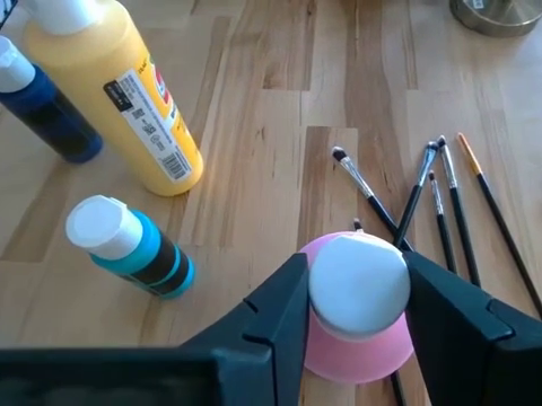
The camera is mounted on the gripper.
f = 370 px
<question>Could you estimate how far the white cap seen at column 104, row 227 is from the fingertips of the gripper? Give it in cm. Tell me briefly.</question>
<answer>12.8 centimeters.</answer>
